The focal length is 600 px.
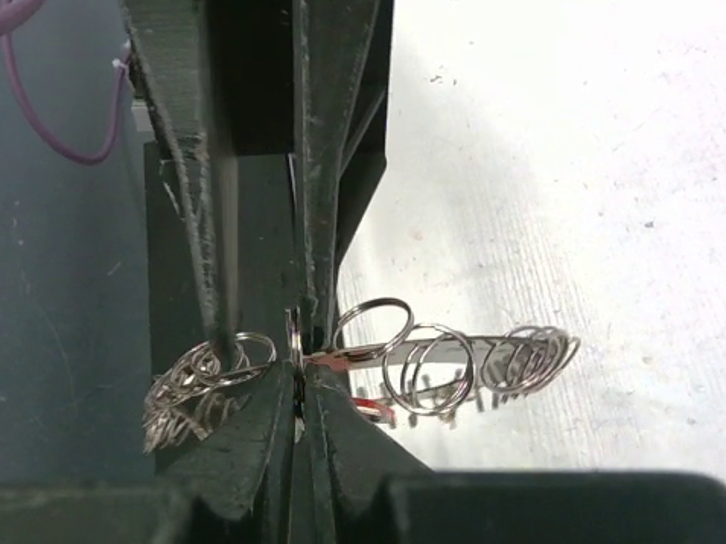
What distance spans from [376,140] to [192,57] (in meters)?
0.07

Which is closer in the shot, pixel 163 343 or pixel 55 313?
pixel 163 343

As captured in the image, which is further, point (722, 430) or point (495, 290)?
point (495, 290)

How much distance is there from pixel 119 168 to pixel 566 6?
407 mm

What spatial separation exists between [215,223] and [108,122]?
504 mm

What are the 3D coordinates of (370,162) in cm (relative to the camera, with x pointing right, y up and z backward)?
(0.2, 3.2, -18.0)

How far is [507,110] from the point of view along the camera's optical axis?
0.48 metres

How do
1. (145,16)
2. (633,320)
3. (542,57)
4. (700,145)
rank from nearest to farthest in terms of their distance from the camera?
(145,16)
(633,320)
(700,145)
(542,57)

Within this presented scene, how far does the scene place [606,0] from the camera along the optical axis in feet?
1.62

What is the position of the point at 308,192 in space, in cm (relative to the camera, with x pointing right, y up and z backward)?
(-1.2, 1.7, -13.2)

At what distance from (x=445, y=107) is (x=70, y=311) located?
35.9cm

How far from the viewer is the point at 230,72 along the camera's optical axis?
6.67 inches

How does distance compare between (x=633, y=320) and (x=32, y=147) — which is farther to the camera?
(x=32, y=147)

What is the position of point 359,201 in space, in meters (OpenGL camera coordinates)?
(-0.001, 0.020, -0.174)

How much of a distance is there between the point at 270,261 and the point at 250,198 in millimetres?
61

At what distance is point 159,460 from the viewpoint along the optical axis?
1.413 ft

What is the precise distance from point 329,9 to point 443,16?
0.43m

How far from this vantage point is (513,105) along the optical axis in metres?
0.48

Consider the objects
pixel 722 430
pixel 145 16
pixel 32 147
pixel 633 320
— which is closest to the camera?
pixel 145 16

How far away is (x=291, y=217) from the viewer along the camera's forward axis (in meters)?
0.48

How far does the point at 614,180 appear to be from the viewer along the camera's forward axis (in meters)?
0.44

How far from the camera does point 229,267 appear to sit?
14.2 cm

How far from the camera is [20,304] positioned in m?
0.52
